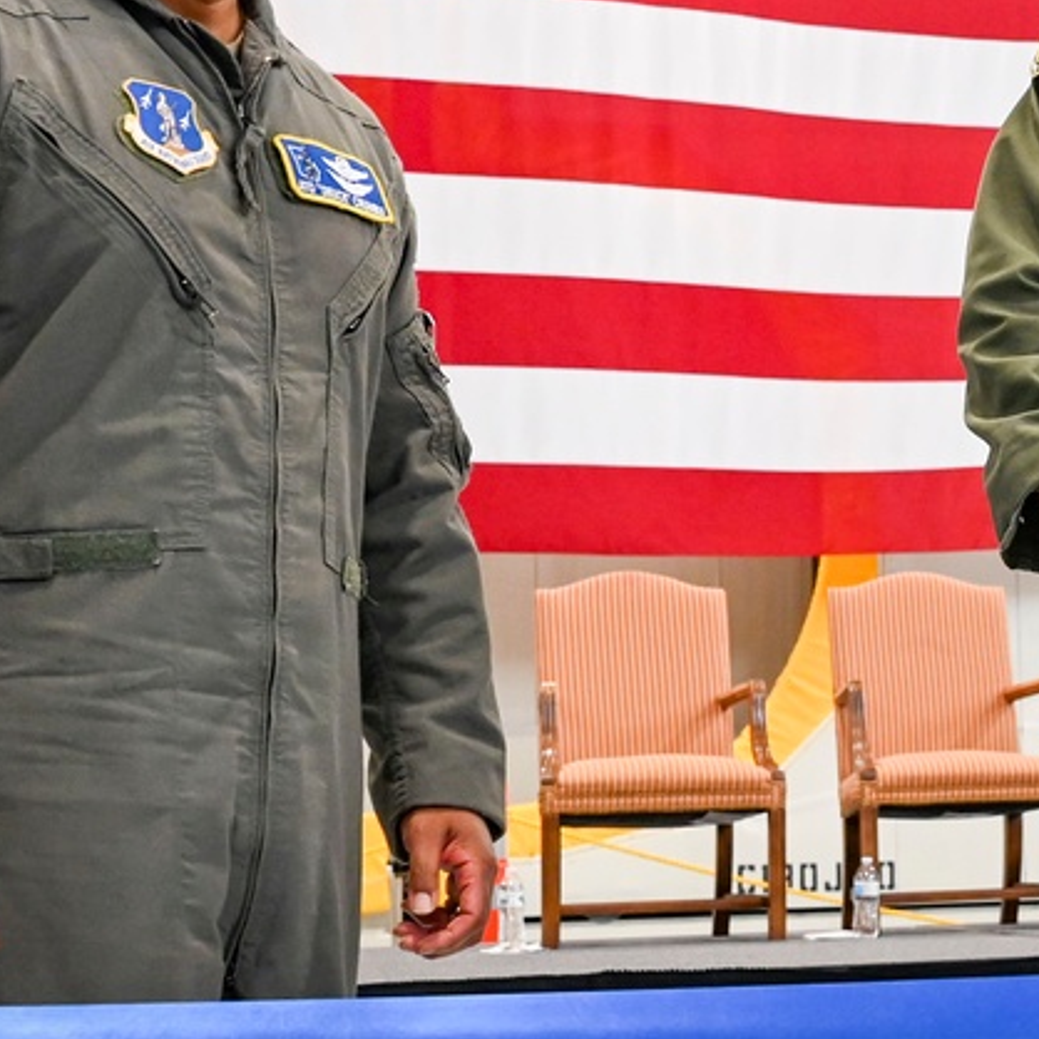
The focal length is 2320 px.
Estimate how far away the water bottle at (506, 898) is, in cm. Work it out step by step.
Edges: (509, 856), (496, 953)
Physical span ≈ 29.4 cm
Span in pixels = √((509 - 496)² + (953 - 856)²) = 98 px
Depth = focal length · physical span / span in pixels = 2320 · 29.4 / 98 = 696.0 cm
